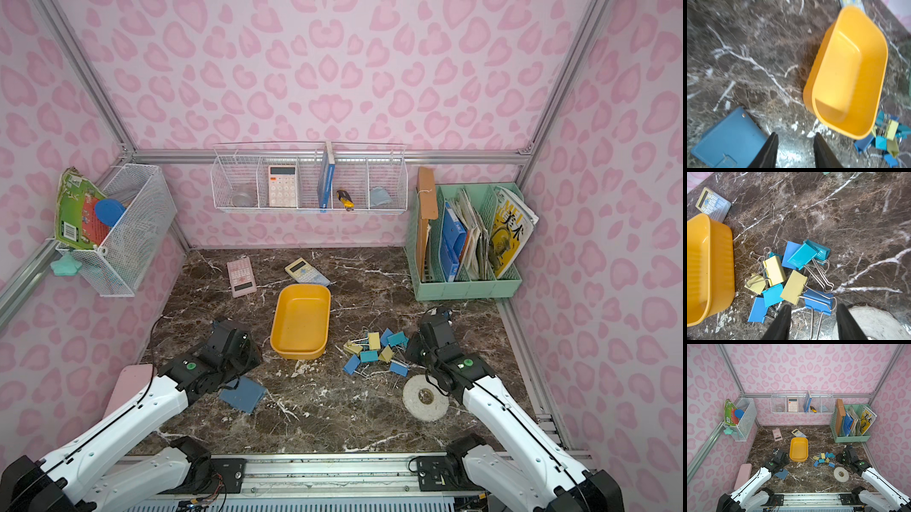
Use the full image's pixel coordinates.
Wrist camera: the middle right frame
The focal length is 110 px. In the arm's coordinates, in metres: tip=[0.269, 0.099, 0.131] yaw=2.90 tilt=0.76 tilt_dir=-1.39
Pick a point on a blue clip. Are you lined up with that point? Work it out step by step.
Blue clip: pixel (818, 301)
Going straight down, the gripper lands at: (836, 291)
Offset right in the picture ≈ -0.027 m
Offset up in the picture ≈ -0.013 m
Picture right, in the arm's axes = (cos(yaw), sin(yaw)) = (cos(2.90), sin(2.90)) = (-0.971, 0.239)
Picture up, in the arm's axes = (-sin(yaw), cos(yaw)) = (-0.239, -0.971)
Move = offset right * picture right + offset up * picture up = -0.027 * (-0.971, 0.239) + (-0.013) * (-0.239, -0.971) = (0.029, 0.006) m
New position = tip + move = (0.269, 0.099) + (0.029, 0.006) = (0.298, 0.105) m
Distance to move = sqrt(0.029^2 + 0.006^2) = 0.030 m
Lined up (within 0.02 m)? 0.030 >= 0.02, so no
